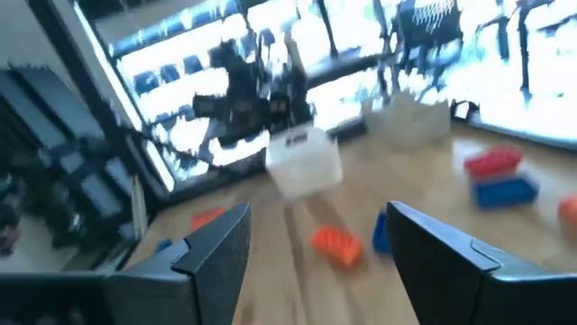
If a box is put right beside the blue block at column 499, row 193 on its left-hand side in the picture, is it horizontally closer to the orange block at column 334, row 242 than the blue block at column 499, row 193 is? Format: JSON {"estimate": "yes"}
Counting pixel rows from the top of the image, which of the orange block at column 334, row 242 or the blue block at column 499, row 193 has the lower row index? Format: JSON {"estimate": "the blue block"}
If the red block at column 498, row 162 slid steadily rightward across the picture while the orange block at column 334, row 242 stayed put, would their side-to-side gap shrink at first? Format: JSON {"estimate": "no"}
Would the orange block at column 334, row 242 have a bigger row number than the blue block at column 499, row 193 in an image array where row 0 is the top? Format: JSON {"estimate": "yes"}
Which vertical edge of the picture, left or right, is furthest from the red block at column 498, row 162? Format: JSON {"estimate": "left"}
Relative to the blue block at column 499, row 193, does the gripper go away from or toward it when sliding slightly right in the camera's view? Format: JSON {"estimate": "toward"}
